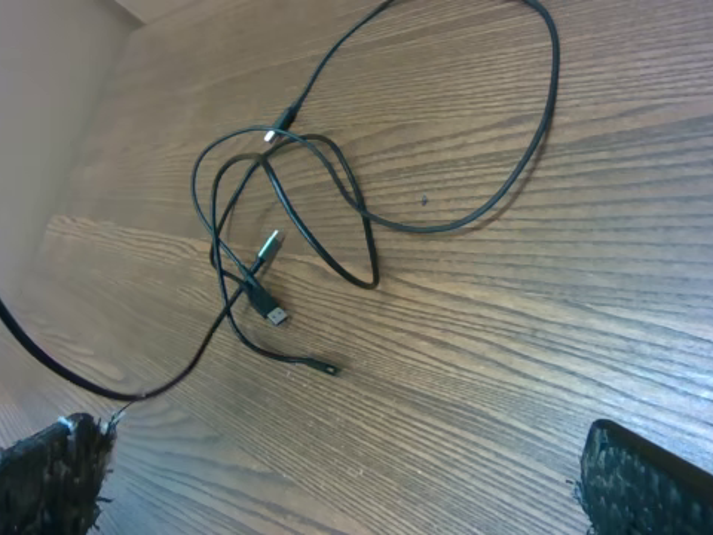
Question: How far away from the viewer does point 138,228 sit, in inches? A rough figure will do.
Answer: 24

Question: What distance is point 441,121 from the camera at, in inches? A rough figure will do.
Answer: 14

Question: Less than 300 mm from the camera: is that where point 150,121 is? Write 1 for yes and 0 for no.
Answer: 0

